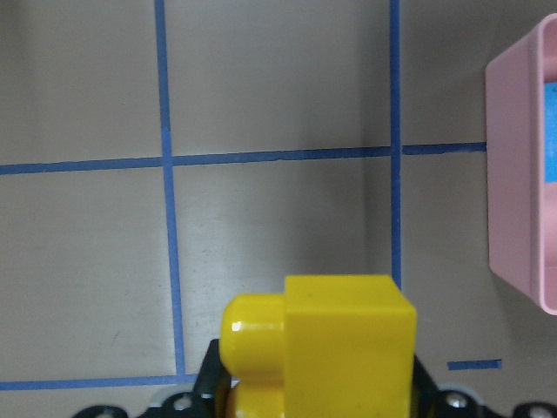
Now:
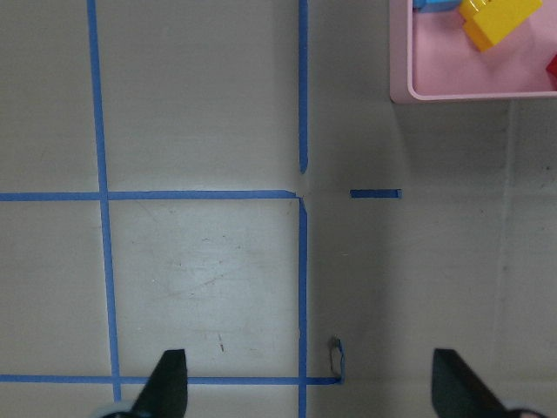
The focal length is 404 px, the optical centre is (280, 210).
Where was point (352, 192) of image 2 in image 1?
[449, 364]
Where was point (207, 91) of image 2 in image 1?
[293, 266]
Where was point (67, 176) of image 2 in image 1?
[141, 358]
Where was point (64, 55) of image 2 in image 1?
[139, 234]
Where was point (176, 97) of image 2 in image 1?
[260, 273]
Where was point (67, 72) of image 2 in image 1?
[141, 251]
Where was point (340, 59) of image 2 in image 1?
[435, 230]
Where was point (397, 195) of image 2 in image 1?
[496, 366]
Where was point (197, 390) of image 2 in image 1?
out of view
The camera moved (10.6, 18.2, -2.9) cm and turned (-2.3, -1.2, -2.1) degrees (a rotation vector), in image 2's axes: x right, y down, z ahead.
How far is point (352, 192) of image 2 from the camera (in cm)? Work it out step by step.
In image 1: (449, 364)
Lens distortion: small
Without the rotation = (449, 364) rotated by (2.3, 1.2, 2.1) degrees = (451, 353)
Parallax in y = 353 - 192 = 161 px
Pixels from centre = 353 - 210 = 143 px
Depth = (focal length * move down - pixels from centre * move ahead) / parallax = (404 * 18.2 - 143 * (-2.9)) / 161 = (7352.8 - (-414.7)) / 161 = 7767.5 / 161 = 48.2 cm
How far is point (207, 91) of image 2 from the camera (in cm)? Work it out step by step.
In image 1: (293, 266)
Lens distortion: small
Without the rotation = (293, 266) rotated by (2.3, 1.2, 2.1) degrees = (300, 250)
Parallax in y = 250 - 91 = 159 px
Pixels from centre = 250 - 210 = 40 px
Depth = (focal length * move down - pixels from centre * move ahead) / parallax = (404 * 18.2 - 40 * (-2.9)) / 159 = (7352.8 - (-116)) / 159 = 7468.8 / 159 = 47.0 cm
